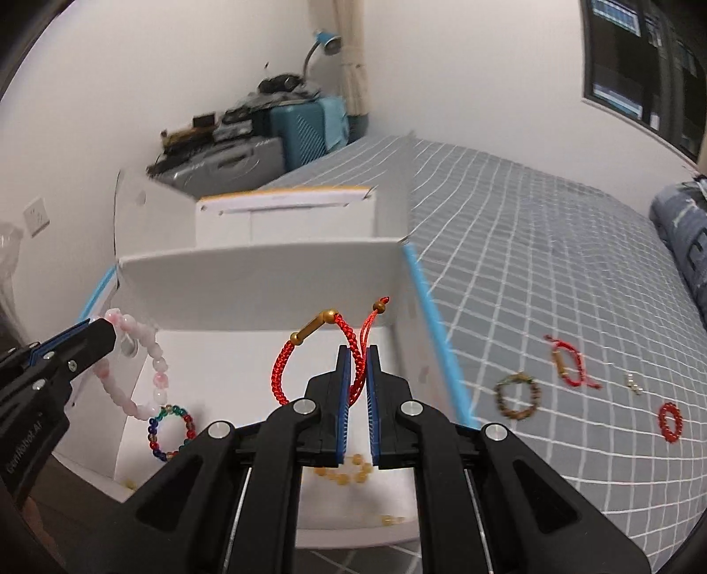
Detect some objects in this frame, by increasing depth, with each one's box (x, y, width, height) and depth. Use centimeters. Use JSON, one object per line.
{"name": "multicolored bead bracelet", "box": [148, 405, 48, 57], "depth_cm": 21.4}
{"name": "brown bead bracelet", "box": [494, 372, 47, 48], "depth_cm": 26.5}
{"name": "white cardboard box", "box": [56, 146, 415, 402], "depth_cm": 27.0}
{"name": "gray suitcase", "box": [156, 137, 129, 62], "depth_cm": 76.7}

